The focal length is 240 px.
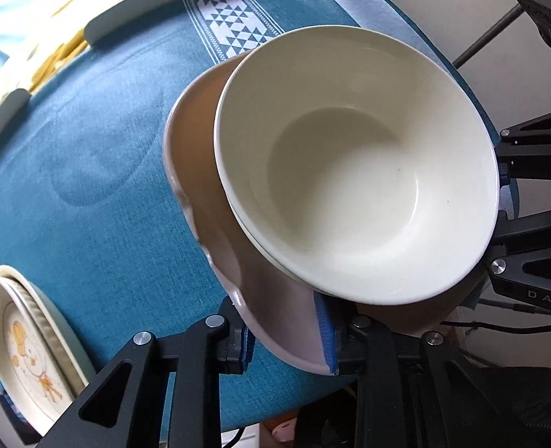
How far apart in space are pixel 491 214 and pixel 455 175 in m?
0.03

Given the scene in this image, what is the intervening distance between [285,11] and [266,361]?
32.2cm

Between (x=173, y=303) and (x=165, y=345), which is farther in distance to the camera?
(x=173, y=303)

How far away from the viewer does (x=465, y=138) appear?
0.274 ft

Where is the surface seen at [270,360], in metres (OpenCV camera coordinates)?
(-0.004, 0.092, 0.147)

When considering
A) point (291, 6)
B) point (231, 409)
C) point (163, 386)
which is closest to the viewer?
point (163, 386)

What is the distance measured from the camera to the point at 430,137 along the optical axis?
0.10 meters

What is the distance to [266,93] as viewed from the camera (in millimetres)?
105

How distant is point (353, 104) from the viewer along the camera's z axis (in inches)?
4.87

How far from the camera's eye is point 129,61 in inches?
6.90

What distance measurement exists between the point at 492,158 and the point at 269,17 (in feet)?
0.79

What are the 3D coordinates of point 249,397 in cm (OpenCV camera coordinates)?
(-2.1, 12.6, 14.4)

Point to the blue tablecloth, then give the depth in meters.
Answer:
(110, 169), 0.165 meters

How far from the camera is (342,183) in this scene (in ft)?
0.41

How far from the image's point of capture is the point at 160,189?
164mm

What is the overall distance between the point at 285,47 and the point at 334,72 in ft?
0.10

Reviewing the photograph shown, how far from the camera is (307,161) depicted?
12.7 cm

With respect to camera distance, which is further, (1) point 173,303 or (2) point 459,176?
(1) point 173,303
